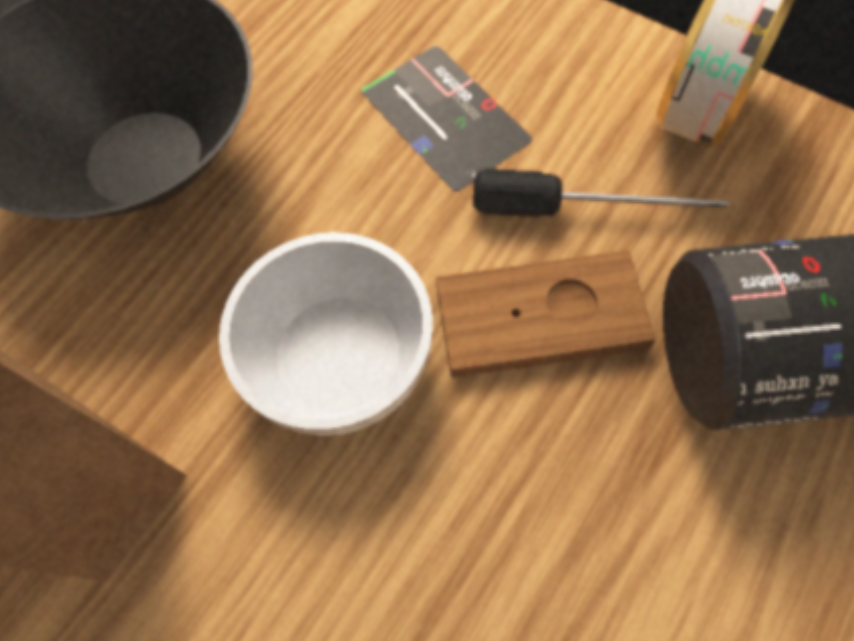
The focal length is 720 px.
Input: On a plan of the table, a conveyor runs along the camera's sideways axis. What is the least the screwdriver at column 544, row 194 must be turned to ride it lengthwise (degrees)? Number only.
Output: 5
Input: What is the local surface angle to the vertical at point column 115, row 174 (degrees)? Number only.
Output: 90
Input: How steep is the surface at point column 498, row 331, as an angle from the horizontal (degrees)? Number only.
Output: 0
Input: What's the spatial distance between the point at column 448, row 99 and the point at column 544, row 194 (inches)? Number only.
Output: 4
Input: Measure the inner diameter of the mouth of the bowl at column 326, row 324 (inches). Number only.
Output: 3
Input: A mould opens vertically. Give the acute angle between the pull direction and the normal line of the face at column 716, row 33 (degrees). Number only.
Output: 38
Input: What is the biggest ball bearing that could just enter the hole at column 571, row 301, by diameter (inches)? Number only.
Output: 1
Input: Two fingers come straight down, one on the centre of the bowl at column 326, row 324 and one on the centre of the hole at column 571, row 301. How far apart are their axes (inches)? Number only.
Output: 4
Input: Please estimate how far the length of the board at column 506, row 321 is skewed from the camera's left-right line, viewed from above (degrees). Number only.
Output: 8
